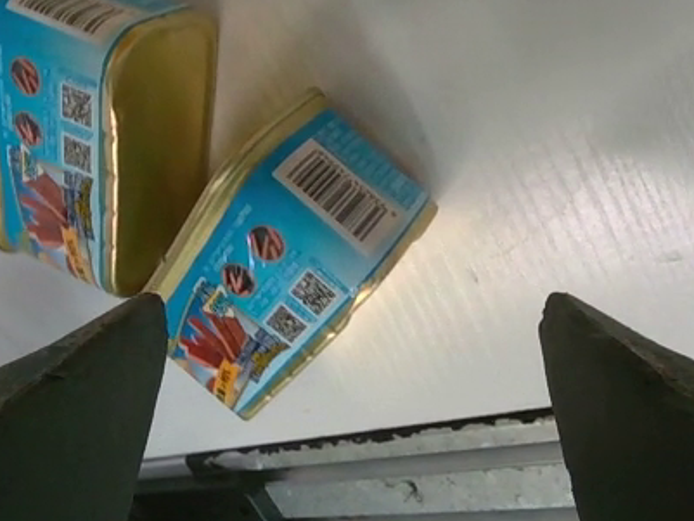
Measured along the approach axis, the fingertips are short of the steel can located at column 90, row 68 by 6.6 cm.
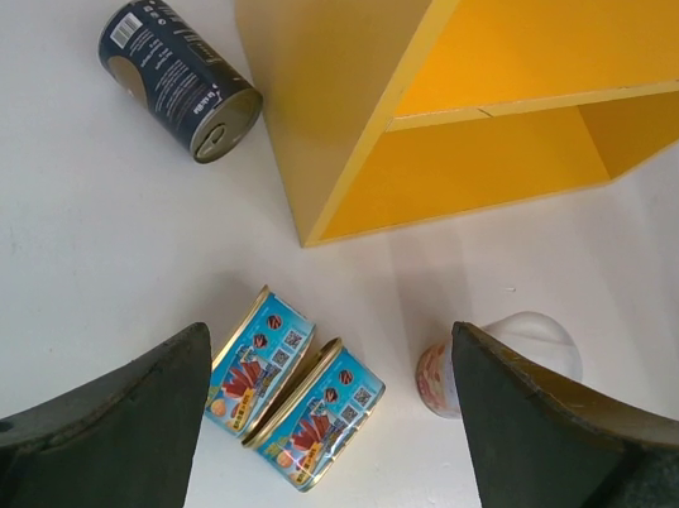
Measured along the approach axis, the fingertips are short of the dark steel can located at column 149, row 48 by 27.7 cm.
